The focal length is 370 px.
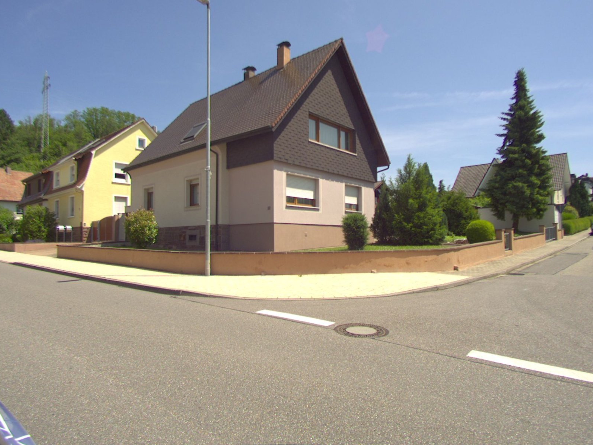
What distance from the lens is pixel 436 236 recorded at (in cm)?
1645

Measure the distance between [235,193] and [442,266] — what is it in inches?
343

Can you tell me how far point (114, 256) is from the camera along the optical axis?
14467mm

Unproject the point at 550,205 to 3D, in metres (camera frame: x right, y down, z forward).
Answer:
(19.75, -1.29, 29.32)

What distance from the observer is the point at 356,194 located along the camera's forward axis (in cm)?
1938

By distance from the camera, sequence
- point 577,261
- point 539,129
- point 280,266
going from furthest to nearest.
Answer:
point 539,129 → point 577,261 → point 280,266

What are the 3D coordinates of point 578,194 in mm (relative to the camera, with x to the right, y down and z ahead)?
(39657, -3815, 53184)

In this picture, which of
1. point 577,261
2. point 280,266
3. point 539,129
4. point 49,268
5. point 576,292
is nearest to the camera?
point 576,292

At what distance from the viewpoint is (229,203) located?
16.2 meters

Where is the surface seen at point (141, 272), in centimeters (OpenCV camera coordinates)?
(-520, 165, 1229)

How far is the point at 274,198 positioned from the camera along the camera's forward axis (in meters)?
14.5

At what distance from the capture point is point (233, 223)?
15988 mm

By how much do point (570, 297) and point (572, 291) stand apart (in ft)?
2.45

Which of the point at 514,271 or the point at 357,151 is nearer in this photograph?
the point at 514,271

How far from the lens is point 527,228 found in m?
30.4

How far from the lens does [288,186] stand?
1547 centimetres

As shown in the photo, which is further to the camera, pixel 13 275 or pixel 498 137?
pixel 498 137

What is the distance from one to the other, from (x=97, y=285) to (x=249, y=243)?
20.8 feet

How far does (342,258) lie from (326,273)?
2.05ft

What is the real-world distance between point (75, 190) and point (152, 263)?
1818 centimetres

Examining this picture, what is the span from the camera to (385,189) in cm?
1822

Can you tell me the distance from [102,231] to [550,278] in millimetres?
25797
